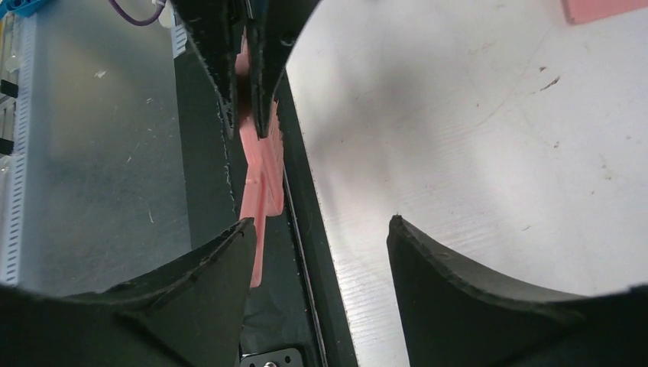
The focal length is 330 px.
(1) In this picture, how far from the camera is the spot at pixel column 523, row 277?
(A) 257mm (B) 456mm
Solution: (A) 257mm
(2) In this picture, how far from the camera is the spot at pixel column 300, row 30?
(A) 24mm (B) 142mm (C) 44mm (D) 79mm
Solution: (B) 142mm
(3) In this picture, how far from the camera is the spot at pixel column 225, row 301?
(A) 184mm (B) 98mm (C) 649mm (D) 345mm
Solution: (B) 98mm
